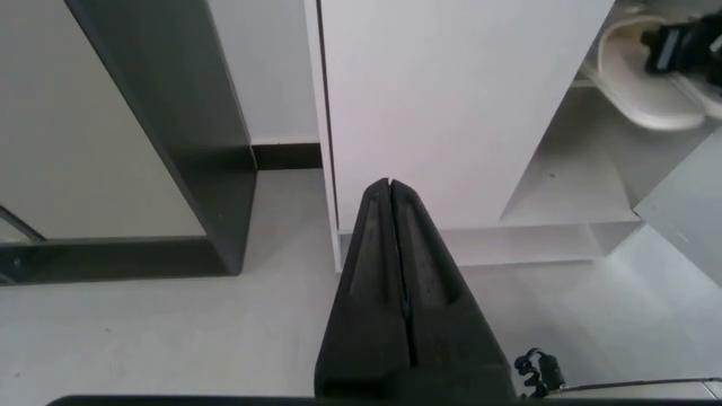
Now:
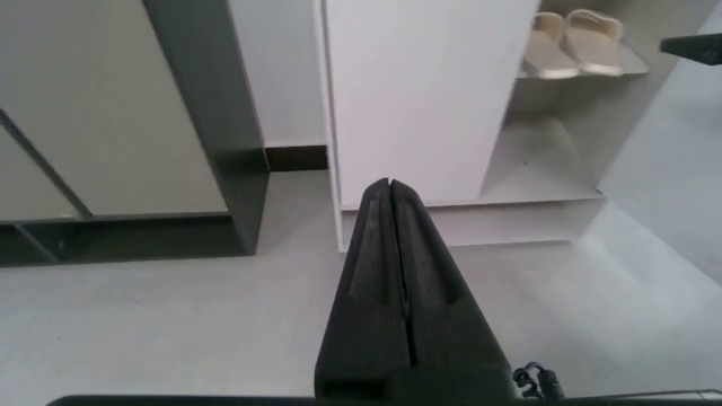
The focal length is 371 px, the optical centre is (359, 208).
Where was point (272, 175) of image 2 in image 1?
[260, 174]
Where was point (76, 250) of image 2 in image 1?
[34, 269]
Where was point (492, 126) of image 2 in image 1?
[525, 147]
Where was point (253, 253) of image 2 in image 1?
[238, 271]
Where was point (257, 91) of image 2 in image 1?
[241, 82]
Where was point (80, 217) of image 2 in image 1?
[30, 241]
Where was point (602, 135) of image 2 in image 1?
[646, 149]
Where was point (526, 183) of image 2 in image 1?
[552, 201]
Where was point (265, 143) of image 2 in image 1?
[252, 140]
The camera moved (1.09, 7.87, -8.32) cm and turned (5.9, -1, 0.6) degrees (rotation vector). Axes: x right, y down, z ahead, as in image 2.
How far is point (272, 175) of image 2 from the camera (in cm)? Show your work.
Same point in image 1: (260, 174)
Lens distortion: small
Corrected for the turn = (260, 174) rotated by (-5.9, 1, -0.6) degrees = (267, 213)
Parallax in y = 213 - 175 = 38 px
Pixels from centre = 213 - 208 = 5 px
Depth = (focal length × move down - pixels from centre × move ahead) / parallax = (371 × 7.87 - 5 × (-8.32)) / 38 = (2919.77 - (-41.6)) / 38 = 2961.37 / 38 = 77.9 cm
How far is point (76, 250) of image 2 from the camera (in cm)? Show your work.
Same point in image 1: (34, 269)
Lens distortion: small
Corrected for the turn = (34, 269) rotated by (-5.9, 1, -0.6) degrees = (39, 311)
Parallax in y = 311 - 250 = 61 px
Pixels from centre = 311 - 208 = 103 px
Depth = (focal length × move down - pixels from centre × move ahead) / parallax = (371 × 7.87 - 103 × (-8.32)) / 61 = (2919.77 - (-856.96)) / 61 = 3776.73 / 61 = 61.9 cm
